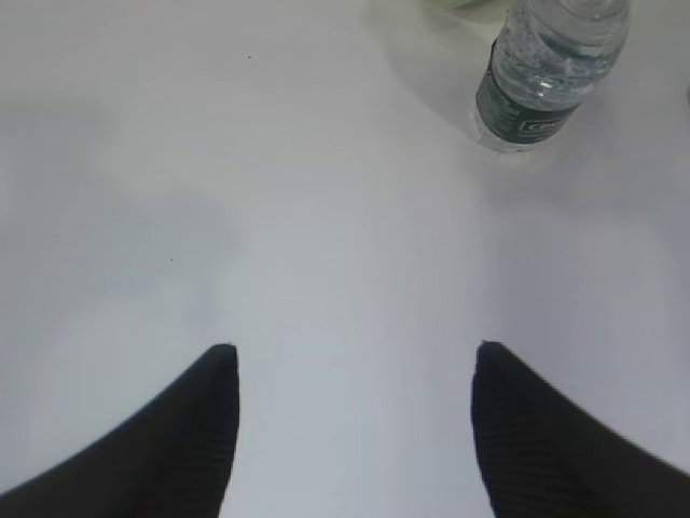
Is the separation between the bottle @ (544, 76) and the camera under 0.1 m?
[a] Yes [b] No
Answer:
[b]
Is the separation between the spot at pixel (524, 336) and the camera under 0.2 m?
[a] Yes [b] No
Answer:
[b]
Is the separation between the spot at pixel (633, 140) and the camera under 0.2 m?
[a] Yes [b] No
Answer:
[b]
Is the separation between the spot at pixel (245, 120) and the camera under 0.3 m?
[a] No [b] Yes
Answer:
[a]
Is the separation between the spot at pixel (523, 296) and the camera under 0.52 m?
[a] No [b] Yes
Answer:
[b]
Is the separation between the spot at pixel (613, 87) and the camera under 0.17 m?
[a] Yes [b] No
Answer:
[b]
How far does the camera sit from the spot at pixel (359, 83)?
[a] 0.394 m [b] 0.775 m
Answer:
[a]
